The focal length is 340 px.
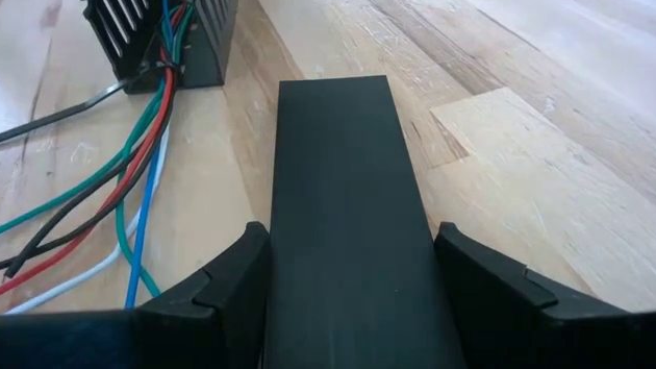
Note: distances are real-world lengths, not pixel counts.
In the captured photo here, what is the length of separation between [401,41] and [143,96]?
12.8 cm

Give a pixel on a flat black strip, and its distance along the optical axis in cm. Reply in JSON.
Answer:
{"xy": [344, 205], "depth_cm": 10.1}

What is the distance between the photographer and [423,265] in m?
0.089

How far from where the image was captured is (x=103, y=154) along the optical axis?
0.422 feet

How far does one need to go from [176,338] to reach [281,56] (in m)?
0.148

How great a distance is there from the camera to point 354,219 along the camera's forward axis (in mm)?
98

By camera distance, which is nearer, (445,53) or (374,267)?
(374,267)

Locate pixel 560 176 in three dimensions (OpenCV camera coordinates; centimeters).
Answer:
(8.1, -0.3, 11.7)

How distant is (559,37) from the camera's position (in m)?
0.174

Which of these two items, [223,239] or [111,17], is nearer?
[223,239]

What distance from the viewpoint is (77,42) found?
0.177m

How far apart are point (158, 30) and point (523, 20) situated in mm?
194

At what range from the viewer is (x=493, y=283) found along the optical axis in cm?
7.2

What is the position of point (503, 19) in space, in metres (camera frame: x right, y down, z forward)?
(0.098, -0.092, 0.188)

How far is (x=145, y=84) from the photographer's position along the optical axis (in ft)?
0.493

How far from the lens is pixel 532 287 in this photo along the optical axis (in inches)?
2.65

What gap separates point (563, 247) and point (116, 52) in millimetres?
184

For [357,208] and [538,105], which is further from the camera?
[538,105]
